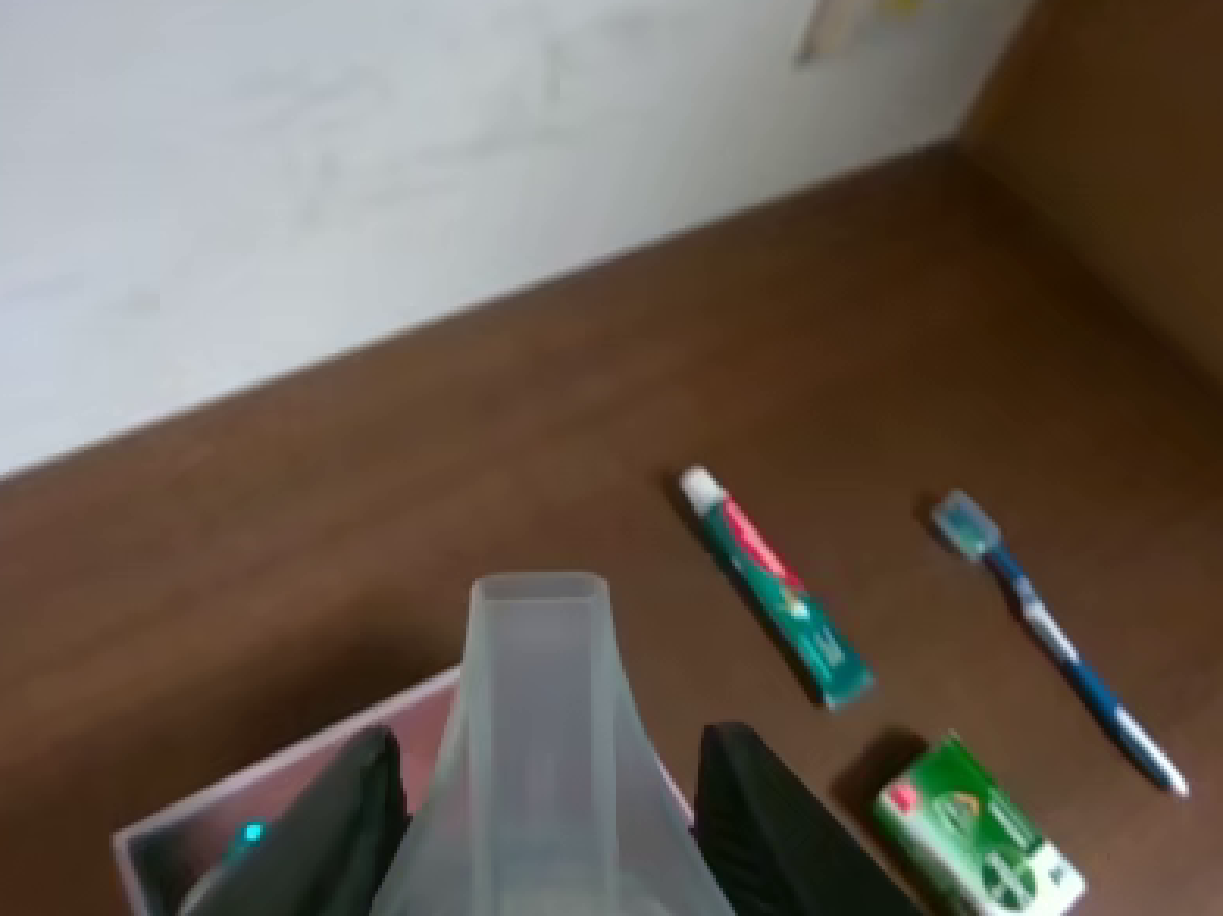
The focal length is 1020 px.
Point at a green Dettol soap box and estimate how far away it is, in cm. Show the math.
Position in the image: (993, 867)
Endpoints: (937, 886), (1018, 813)
Size in the image = √((1018 − 937)² + (886 − 813)²) = 109 px
True size ≈ 5.3 cm
Depth = focal length × true size / size in the image = 1020 × 5.3 / 109 = 49.6 cm
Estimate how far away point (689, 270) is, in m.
0.698
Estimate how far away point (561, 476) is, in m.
0.586
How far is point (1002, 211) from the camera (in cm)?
78.5
